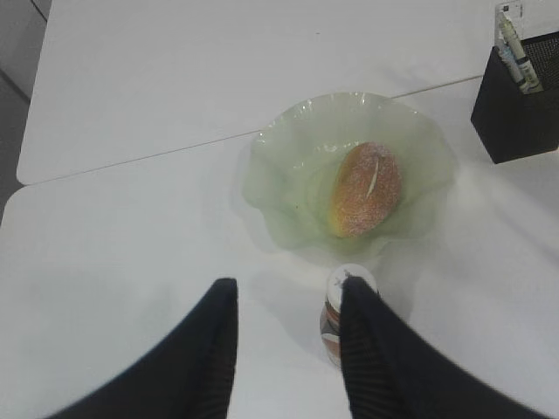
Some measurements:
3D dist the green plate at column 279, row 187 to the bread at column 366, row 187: 11cm
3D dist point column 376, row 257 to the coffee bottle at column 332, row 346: 15cm
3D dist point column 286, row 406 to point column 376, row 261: 17cm
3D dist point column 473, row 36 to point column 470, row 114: 14cm
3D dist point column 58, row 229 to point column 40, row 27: 74cm
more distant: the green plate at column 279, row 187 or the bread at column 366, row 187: the green plate
